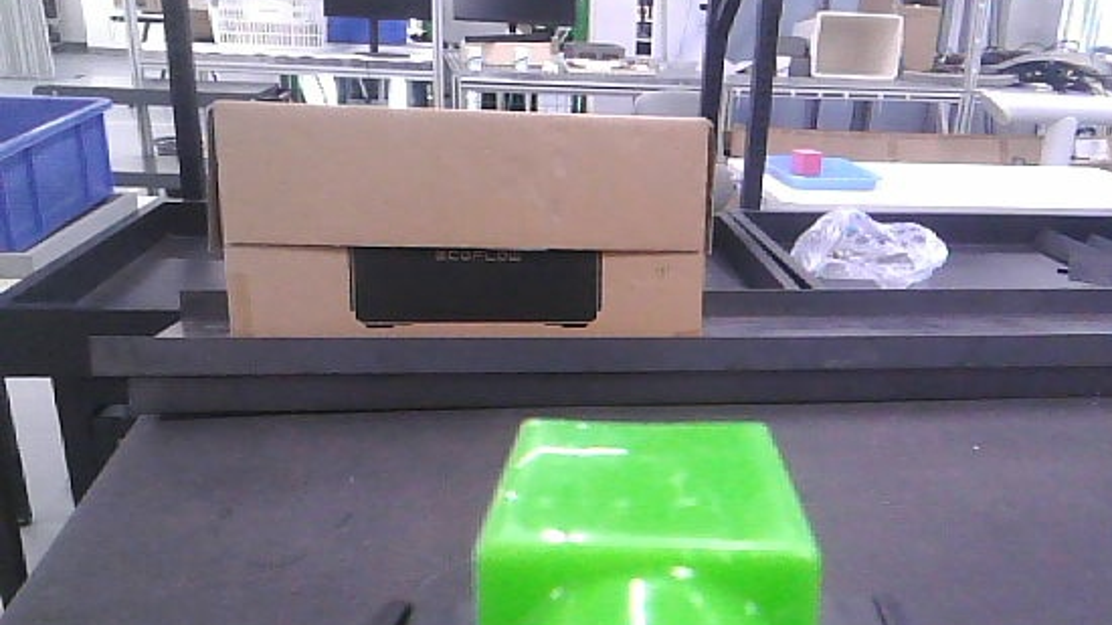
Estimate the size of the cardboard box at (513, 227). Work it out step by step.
Physical size ≈ 44.3 cm
Edge pixels: (215, 218), (707, 234)
Apparent size = √((707 − 215)² + (234 − 218)²) = 492 px
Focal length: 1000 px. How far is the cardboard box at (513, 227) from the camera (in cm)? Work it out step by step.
Depth = focal length × physical size / apparent size = 1000 × 44.3 / 492 = 90.0 cm
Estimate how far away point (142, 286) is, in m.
1.471
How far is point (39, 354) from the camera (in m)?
1.250
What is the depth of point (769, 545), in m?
0.089
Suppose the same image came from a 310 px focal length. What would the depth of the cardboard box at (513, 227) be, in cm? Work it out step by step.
Depth = focal length × physical size / apparent size = 310 × 44.3 / 492 = 27.9 cm
